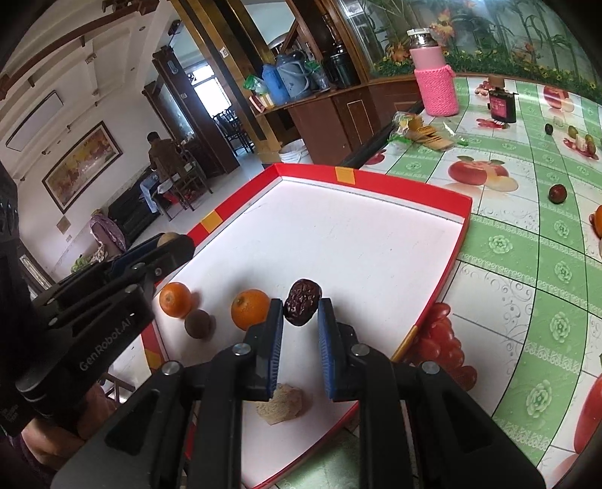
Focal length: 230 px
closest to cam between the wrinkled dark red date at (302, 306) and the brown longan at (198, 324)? wrinkled dark red date
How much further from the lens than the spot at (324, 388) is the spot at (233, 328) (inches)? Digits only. 2.2
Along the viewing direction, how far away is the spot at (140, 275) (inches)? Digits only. 4.0
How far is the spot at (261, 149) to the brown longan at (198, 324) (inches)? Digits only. 89.8
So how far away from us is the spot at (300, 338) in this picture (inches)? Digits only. 5.8
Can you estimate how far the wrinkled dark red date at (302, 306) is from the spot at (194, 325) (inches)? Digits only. 4.1
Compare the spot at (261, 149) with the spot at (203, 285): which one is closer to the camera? spot at (203, 285)
